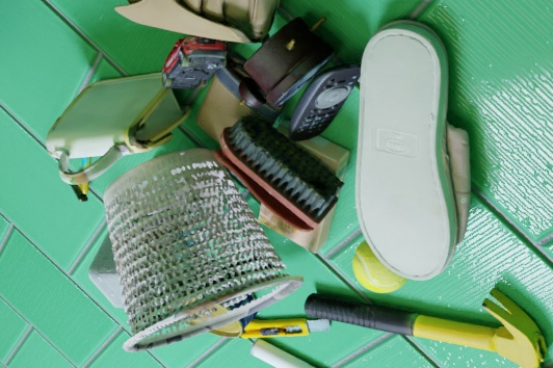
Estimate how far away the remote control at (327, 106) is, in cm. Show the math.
Edge pixels: (347, 63), (295, 141)
Physical span across the view ~ 9.6 cm
Span in pixels = sqrt((347 - 295)**2 + (141 - 63)**2) = 94 px
Focal length ~ 950 px
Depth = focal length * physical span / span in pixels = 950 * 9.6 / 94 = 97.0 cm
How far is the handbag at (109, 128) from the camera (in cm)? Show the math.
Edge pixels: (50, 154), (172, 90)
Physical span across the view ~ 16.4 cm
Span in pixels = sqrt((172 - 50)**2 + (154 - 90)**2) = 138 px
Depth = focal length * physical span / span in pixels = 950 * 16.4 / 138 = 112.9 cm
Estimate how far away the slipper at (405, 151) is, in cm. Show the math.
Edge pixels: (413, 20), (413, 280)
Physical span across the view ~ 25.8 cm
Span in pixels = 280 - 20 = 260 px
Depth = focal length * physical span / span in pixels = 950 * 25.8 / 260 = 94.3 cm
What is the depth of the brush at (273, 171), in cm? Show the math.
Edge pixels: (225, 127), (329, 213)
Physical span across the view ~ 14.7 cm
Span in pixels = sqrt((329 - 225)**2 + (213 - 127)**2) = 135 px
Depth = focal length * physical span / span in pixels = 950 * 14.7 / 135 = 103.4 cm
